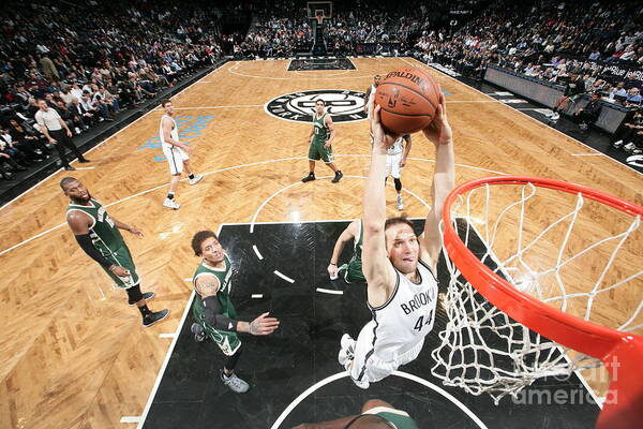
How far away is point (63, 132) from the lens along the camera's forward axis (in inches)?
292

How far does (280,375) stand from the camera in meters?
3.21

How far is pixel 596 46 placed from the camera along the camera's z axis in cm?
1397

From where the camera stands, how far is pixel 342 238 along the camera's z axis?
3.59 meters

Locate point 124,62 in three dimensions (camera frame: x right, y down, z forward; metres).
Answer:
(-9.36, -7.22, 15.27)

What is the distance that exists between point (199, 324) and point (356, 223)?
72.5 inches

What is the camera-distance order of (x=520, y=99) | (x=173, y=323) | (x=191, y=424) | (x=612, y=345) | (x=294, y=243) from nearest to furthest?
(x=612, y=345), (x=191, y=424), (x=173, y=323), (x=294, y=243), (x=520, y=99)

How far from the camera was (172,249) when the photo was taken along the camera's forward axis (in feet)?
16.5

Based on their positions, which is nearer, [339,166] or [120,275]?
[120,275]

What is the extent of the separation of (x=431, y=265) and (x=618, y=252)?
465 centimetres

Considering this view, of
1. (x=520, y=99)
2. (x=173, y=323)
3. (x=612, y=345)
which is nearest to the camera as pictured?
(x=612, y=345)

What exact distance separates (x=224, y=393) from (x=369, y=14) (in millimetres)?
34134

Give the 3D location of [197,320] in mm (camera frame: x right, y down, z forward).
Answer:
(-1108, 945, 2873)

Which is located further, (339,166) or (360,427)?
(339,166)

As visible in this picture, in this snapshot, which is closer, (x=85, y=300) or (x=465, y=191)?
(x=465, y=191)

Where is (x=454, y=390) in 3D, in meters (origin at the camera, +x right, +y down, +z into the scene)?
(1.26, 1.67, 3.04)

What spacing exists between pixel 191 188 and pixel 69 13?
20.7 m

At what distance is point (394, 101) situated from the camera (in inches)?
65.7

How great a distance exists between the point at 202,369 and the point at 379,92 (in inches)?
123

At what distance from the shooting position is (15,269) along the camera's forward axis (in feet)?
15.7

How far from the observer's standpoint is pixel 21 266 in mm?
4836

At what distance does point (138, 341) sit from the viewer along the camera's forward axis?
3615mm

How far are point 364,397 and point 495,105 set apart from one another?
12.3 metres
